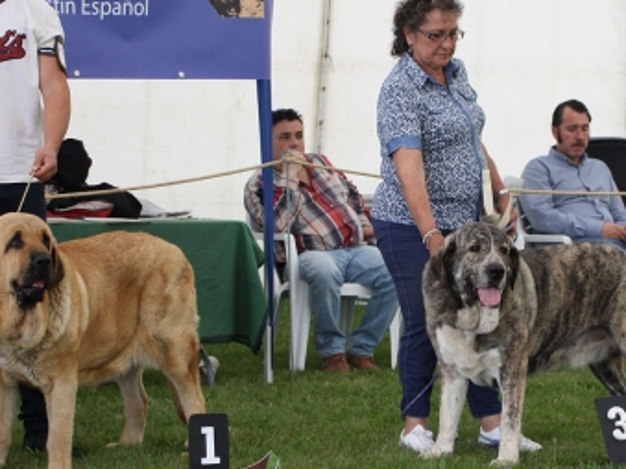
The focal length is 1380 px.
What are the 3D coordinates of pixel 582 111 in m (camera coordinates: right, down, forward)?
(1.77, -0.81, 8.99)

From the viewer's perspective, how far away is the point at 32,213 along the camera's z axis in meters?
5.82

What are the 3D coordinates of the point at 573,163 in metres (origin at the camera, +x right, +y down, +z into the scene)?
(1.73, -0.47, 9.11)

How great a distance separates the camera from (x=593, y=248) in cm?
602

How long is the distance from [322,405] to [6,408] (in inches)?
85.8

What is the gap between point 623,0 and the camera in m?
12.9

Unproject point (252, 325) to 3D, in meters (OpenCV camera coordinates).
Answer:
(-0.37, 0.55, 8.37)

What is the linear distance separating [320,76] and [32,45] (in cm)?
722

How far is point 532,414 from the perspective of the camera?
23.2ft

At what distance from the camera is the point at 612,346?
6.04m

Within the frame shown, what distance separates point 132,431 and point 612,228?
3.87 metres

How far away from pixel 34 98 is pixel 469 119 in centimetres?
185

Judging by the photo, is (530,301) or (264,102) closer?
(530,301)

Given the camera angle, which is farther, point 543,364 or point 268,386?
point 268,386

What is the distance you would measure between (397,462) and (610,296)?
1190 mm

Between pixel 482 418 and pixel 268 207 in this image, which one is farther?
pixel 268 207

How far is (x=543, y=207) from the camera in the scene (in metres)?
8.99

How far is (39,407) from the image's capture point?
6.05 metres

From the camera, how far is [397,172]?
577cm

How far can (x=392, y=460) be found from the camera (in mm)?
5669

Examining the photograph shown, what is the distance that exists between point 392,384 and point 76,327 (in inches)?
116
